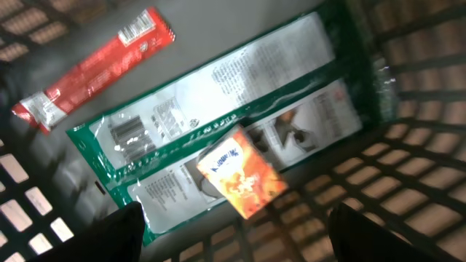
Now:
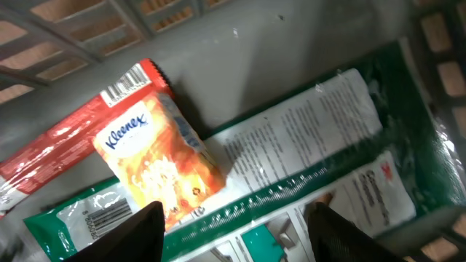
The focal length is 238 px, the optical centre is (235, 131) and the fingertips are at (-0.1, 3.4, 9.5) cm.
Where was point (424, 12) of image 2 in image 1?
out of view
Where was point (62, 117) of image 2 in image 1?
[87, 53]
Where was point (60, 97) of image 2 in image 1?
[86, 39]
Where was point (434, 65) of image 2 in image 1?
[371, 7]
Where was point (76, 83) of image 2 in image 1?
[98, 26]
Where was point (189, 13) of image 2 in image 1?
out of view
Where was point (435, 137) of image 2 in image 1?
[373, 69]
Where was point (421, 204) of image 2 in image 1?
[365, 121]
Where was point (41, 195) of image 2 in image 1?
[76, 115]
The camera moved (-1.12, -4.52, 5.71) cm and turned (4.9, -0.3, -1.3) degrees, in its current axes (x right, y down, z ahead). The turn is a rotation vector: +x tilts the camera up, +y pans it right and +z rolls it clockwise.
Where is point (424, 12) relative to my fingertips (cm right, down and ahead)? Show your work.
In image 1: out of view, so can't triangulate
Depth ≈ 16.1 cm
Right of the camera ≈ 13.0 cm
Down from the camera ≈ -8.2 cm
From the fingertips = (right, down, depth) - fingertips = (13.0, -8.2, 16.1) - (-0.1, 3.4, 9.5) = (13.1, -11.6, 6.6) cm
Is that point where the fingertips would close? no
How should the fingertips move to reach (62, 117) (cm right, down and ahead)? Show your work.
In image 1: (87, 53)
Lens distortion: small
With the camera's turn undone = (87, 53) rotated by (-4.9, 0.3, 1.3) degrees = (94, 72)
Shift in y = 72 - 117 = -45 px
Pixels from centre = 72 - 131 = -59 px
Depth = (focal length · move down - pixels from centre · move ahead) / shift = (238 · (-4.52) - (-59) · 5.71) / (-45) = (-1075.76 - (-336.89)) / (-45) = -738.87 / (-45) = 16.4 cm
Right of the camera ≈ -12.1 cm
Down from the camera ≈ -1.0 cm
From the fingertips = (right, down, depth) - fingertips = (-12.1, -1.0, 16.4) - (-0.1, 3.4, 9.5) = (-12.0, -4.4, 6.9) cm
Is that point where the fingertips would close? no
